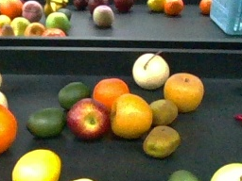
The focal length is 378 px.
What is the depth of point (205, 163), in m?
0.682
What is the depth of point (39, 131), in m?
0.740
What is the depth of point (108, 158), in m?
0.694
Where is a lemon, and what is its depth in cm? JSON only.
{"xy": [37, 173], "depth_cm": 57.9}
